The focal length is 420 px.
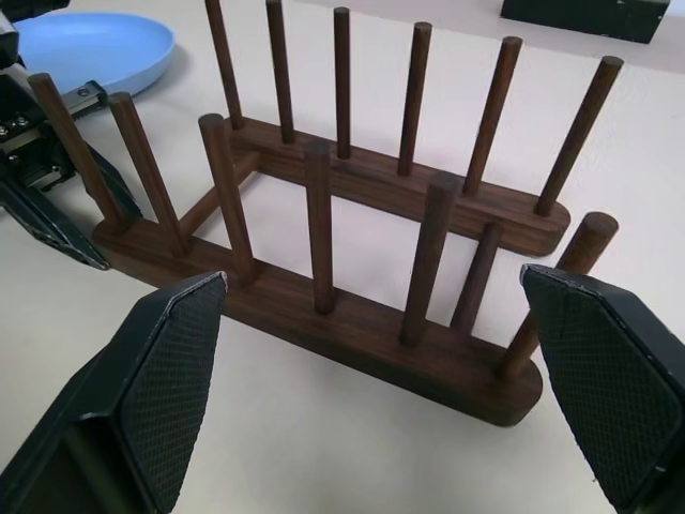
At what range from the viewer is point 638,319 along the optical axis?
0.070 meters

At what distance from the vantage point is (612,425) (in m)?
0.070

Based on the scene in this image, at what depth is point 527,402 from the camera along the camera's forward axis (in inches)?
5.95

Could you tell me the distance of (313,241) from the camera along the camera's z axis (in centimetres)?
15.1

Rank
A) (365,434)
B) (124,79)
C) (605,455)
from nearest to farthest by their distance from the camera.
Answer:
(605,455) < (365,434) < (124,79)

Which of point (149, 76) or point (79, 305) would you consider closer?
point (79, 305)

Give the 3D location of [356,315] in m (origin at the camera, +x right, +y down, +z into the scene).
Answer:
(0.008, 0.024, 0.179)

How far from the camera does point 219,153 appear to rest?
14.7 centimetres

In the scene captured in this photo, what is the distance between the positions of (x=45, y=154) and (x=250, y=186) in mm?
112

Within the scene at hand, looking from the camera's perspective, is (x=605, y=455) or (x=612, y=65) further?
(x=612, y=65)

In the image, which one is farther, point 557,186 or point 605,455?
point 557,186

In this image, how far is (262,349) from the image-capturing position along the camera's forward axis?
184 mm

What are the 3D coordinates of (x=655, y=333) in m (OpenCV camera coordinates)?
(0.051, 0.012, 0.067)

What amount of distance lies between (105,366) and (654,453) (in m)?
0.082

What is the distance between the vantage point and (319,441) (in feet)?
0.512

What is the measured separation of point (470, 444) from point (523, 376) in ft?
0.106

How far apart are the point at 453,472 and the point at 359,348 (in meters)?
0.055

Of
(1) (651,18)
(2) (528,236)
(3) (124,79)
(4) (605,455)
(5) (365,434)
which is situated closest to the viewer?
(4) (605,455)

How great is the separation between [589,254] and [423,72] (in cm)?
13.1

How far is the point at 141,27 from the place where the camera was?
15.29 inches

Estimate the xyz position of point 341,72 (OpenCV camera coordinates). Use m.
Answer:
(0.002, -0.094, 0.213)

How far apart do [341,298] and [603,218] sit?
106 mm

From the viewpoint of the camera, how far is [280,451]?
153mm
